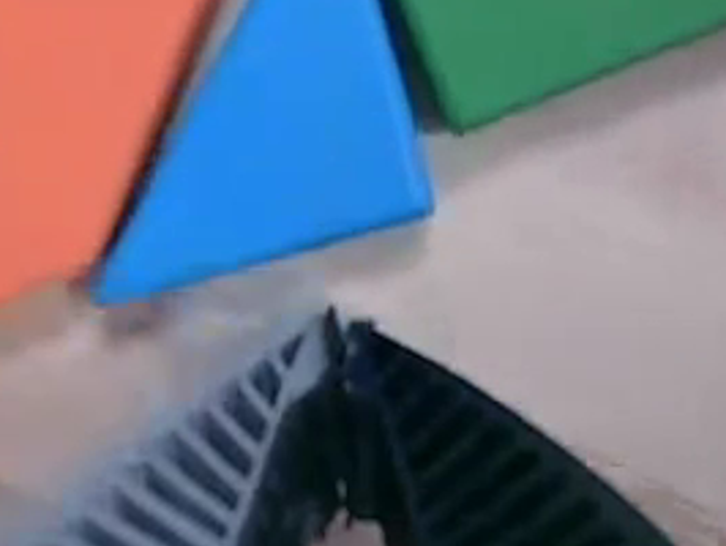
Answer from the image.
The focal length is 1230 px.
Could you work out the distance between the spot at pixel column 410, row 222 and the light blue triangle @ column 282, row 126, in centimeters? 1.7
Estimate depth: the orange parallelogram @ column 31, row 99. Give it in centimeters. 13.2
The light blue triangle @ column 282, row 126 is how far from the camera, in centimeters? 12.8
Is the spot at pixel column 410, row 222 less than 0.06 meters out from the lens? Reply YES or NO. NO
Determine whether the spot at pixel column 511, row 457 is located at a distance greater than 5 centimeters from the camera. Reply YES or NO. YES
